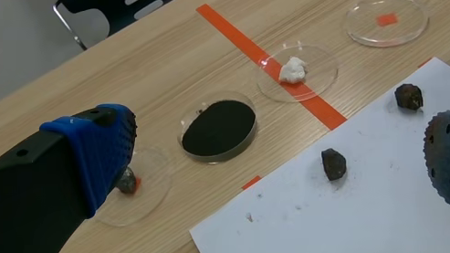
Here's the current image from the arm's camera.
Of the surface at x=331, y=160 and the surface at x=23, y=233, the surface at x=331, y=160 is lower.
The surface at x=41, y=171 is 236 mm above the table.
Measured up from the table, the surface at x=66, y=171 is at 228 mm.
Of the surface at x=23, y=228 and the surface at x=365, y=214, the surface at x=365, y=214 is lower.
